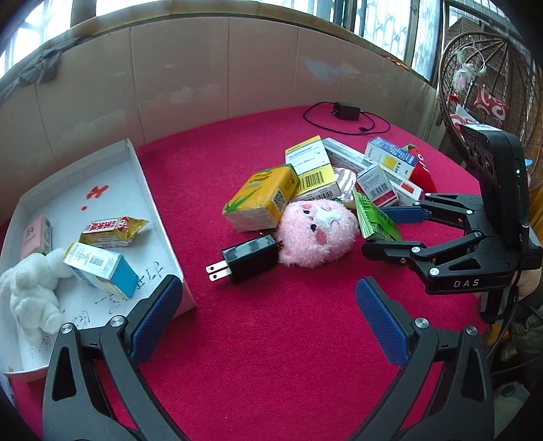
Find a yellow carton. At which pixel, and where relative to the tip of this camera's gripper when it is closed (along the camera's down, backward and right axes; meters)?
(261, 198), offset (-0.055, -0.049, -0.006)

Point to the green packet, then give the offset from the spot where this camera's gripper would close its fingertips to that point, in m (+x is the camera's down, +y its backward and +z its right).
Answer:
(373, 217), offset (-0.039, -0.035, 0.091)

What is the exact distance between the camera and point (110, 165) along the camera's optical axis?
273mm

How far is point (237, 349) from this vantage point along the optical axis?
0.13 metres

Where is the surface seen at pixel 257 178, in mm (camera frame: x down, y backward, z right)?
(-47, -220, -12)

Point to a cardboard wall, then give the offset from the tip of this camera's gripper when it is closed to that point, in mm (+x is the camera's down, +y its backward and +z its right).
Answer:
(203, 74), offset (-336, -200, -132)

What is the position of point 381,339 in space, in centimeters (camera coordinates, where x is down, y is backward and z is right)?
(5.2, -7.3, 5.1)

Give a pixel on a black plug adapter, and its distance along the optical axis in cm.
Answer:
(250,258), 15.7 cm

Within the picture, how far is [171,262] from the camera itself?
17.3 cm

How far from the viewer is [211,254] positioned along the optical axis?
188 millimetres

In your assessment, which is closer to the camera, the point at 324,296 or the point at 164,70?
the point at 324,296

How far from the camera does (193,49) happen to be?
28.1 centimetres

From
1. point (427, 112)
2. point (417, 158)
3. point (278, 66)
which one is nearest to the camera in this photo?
point (417, 158)

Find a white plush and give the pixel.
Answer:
[32, 292]

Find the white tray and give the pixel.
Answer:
(149, 203)

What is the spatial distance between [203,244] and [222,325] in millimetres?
83

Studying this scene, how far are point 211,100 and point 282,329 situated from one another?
1.439 feet

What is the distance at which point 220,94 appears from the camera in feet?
1.27

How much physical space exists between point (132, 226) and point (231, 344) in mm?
143

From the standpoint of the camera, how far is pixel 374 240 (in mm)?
159

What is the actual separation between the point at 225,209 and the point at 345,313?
0.466ft

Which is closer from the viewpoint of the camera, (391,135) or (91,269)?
(91,269)

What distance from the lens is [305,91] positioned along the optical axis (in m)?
0.52
